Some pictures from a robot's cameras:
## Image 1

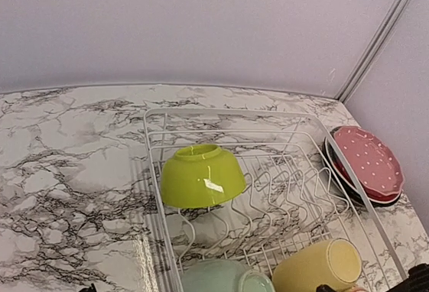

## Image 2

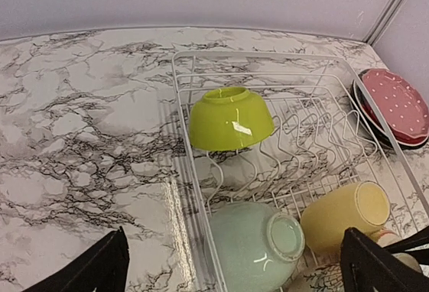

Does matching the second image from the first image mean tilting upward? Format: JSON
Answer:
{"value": "no"}
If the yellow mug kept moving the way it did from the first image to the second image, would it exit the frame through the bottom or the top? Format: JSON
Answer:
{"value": "the top"}
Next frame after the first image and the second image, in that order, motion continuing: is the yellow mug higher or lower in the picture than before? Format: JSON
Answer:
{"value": "higher"}
